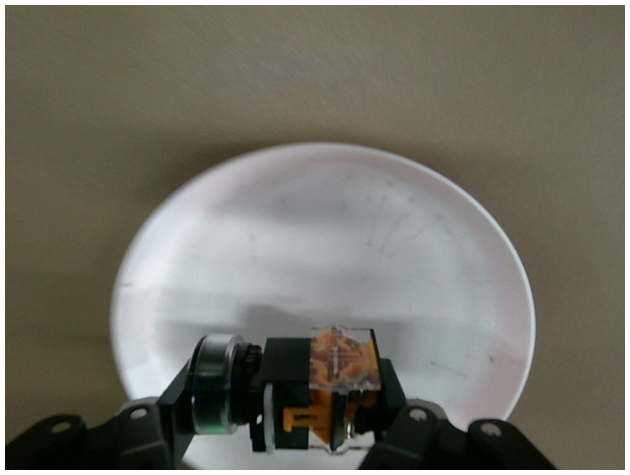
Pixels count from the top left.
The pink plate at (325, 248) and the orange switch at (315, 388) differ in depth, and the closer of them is the orange switch.
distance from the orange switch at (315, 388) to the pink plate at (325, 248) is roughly 2.7 inches
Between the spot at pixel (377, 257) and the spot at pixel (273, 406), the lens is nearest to the spot at pixel (273, 406).
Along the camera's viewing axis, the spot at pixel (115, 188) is 6.6 inches out.
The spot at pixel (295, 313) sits 7.1 inches from the camera.
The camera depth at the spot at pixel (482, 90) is 5.9 inches.
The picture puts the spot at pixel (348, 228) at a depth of 6.6 inches.
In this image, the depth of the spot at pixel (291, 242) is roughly 6.7 inches.
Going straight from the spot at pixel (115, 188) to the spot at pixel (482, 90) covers 6.4 inches.
